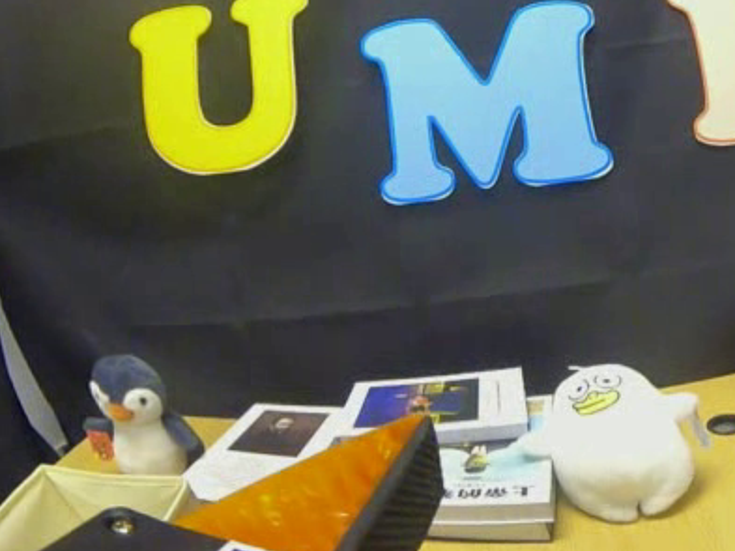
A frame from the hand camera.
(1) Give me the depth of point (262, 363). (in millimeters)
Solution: Point (262, 363) sits about 1107mm away.
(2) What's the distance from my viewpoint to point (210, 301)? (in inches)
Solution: Looks like 43in.
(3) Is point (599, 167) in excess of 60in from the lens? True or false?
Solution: false
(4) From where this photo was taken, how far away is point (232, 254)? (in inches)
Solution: Close to 42in.
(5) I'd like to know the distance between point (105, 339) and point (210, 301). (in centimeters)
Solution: Just about 28cm.
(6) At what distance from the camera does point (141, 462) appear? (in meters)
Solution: Point (141, 462) sits about 0.75m away.
